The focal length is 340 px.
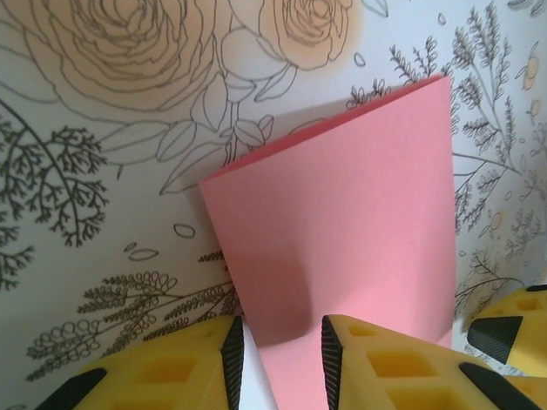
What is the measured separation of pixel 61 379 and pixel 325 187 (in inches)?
3.04

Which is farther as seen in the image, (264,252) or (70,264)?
(264,252)

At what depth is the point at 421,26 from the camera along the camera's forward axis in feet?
0.338

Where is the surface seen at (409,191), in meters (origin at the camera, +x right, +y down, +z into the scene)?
(0.047, -0.005, 0.117)

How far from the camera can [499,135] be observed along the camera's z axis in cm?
14.4

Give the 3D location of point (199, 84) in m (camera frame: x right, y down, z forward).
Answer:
(-0.016, -0.026, 0.073)

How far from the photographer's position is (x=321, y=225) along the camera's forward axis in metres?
0.097

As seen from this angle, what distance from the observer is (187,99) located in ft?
0.237

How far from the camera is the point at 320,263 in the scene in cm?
10.1

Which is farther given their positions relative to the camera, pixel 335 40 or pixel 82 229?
pixel 335 40

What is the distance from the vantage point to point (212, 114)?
0.076 metres

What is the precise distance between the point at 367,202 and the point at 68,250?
8.1cm

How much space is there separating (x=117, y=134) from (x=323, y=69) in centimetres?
5.4

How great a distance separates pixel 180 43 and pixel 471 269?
16.0 centimetres

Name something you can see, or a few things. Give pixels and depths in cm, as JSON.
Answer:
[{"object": "paper", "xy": [343, 213], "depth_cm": 10.1}]

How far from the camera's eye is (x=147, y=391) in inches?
2.24

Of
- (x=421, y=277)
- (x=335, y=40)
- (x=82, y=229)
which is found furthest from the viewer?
(x=421, y=277)

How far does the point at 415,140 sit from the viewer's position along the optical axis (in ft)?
0.368
